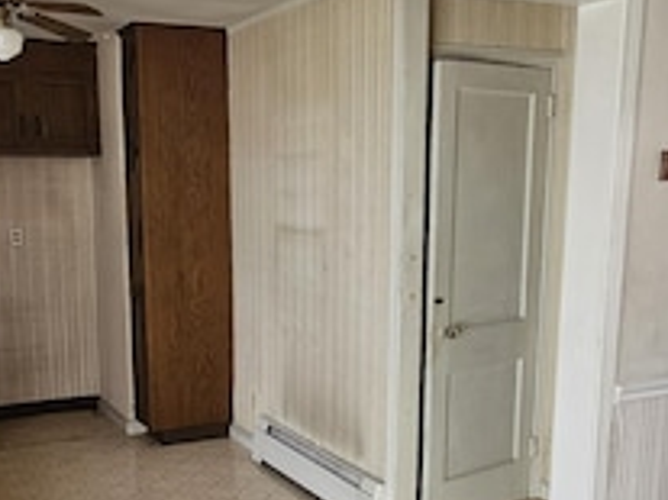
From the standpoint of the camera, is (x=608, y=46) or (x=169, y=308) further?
(x=169, y=308)

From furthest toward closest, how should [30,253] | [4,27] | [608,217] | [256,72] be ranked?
1. [30,253]
2. [256,72]
3. [4,27]
4. [608,217]

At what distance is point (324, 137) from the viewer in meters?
3.98

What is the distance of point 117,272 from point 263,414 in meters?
1.32

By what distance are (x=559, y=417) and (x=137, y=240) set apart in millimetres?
2853

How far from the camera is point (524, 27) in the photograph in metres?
3.80

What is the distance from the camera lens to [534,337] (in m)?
4.02

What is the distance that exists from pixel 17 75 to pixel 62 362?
1888mm

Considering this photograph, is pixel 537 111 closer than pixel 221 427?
Yes

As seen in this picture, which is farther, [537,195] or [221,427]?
[221,427]

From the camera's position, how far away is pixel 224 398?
497 centimetres

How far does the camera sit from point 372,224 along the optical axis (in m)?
3.66

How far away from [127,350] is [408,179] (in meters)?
2.39

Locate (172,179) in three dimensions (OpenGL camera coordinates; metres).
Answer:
(-0.94, 0.39, -4.72)

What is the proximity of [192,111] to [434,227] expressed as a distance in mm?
1823

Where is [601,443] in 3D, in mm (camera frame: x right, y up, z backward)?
(818, -612, -2604)

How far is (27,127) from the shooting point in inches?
197

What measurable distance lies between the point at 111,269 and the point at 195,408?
1.07m

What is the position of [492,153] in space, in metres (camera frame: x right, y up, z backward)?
(0.67, 0.40, -3.76)

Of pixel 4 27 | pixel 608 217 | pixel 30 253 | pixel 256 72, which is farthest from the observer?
pixel 30 253

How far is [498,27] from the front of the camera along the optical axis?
3.74 meters

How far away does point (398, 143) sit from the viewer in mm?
3510

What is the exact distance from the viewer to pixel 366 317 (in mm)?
3708
